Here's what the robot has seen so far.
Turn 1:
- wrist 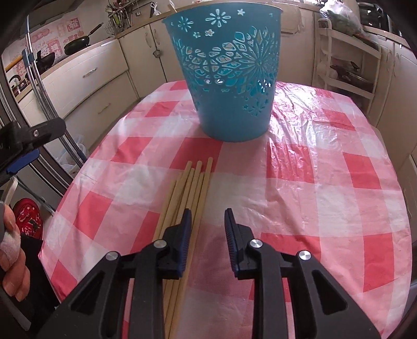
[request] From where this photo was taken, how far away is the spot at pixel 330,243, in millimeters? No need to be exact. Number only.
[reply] 97
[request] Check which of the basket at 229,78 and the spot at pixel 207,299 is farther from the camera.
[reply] basket at 229,78
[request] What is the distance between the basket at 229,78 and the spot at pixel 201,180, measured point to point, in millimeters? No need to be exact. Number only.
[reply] 104
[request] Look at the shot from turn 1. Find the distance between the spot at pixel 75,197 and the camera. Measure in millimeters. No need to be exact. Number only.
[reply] 176
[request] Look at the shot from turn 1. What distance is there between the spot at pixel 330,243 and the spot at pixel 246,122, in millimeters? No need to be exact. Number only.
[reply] 150
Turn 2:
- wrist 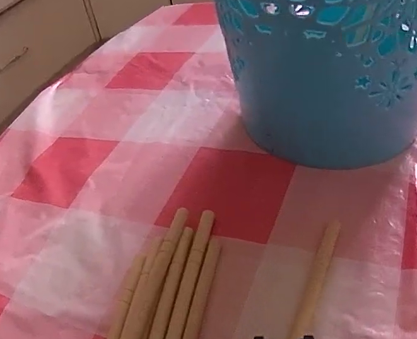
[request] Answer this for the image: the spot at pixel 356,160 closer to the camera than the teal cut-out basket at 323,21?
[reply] No.
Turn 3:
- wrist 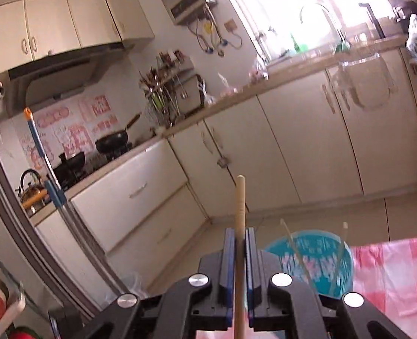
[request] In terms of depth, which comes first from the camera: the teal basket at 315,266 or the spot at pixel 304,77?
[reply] teal basket at 315,266
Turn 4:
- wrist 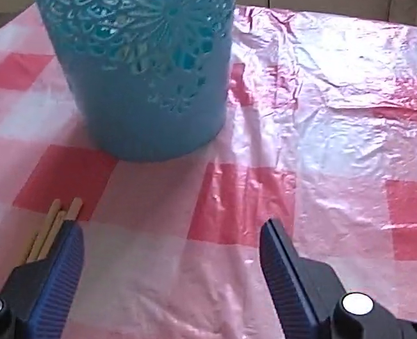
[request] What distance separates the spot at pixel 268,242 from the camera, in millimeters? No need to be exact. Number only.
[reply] 116
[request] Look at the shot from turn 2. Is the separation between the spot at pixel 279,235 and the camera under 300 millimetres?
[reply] Yes.
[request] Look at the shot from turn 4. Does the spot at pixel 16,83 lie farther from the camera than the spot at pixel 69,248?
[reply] Yes.
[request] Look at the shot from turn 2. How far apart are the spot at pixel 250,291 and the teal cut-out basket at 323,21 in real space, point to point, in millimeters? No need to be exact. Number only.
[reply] 102
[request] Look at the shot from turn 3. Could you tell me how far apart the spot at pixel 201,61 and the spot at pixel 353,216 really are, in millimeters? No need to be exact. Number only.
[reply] 1557
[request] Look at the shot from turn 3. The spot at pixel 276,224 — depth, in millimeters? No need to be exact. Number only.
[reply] 1292
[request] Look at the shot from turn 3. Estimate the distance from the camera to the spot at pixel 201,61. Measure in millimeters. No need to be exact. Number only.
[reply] 1720
